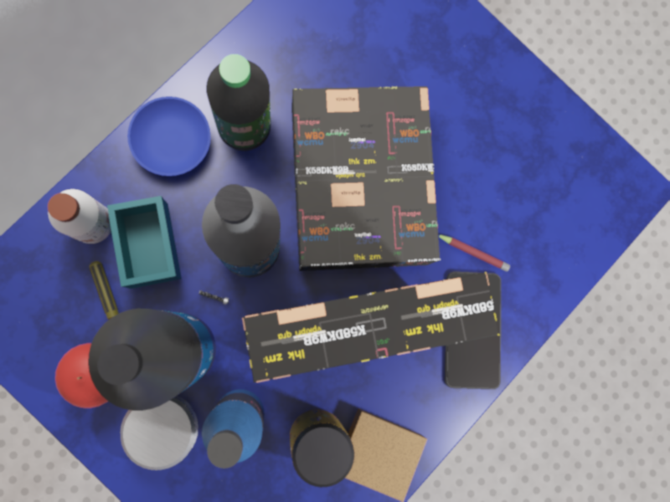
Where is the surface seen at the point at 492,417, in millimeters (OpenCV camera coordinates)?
(404, 430, 1666)

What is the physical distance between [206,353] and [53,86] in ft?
2.099

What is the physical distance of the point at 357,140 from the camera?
77.3 cm

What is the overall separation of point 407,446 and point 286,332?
32.7 cm

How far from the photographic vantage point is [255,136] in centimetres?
77.8

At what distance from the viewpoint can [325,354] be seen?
519 mm

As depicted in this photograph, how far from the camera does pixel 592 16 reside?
5.973ft

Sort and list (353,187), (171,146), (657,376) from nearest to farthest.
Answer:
(353,187) < (171,146) < (657,376)

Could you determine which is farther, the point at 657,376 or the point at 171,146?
the point at 657,376

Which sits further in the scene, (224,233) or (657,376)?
(657,376)

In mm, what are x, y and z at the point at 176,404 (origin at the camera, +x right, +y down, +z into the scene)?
(-184, 178, 750)

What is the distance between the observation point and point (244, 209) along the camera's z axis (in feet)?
1.692

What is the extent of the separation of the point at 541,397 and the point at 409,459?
1.028 m

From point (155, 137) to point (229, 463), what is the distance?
1.430ft

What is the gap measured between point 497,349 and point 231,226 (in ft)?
1.395

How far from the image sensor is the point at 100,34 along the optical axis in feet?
3.515

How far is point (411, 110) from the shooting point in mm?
783

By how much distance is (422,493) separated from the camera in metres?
1.628

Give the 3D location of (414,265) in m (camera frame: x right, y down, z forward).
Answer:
(0.102, 0.019, 0.824)

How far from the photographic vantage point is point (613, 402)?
1.699 metres

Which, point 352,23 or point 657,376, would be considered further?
point 657,376

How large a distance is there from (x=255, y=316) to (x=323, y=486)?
0.830 ft

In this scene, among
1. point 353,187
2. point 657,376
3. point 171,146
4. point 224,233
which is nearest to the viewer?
point 224,233
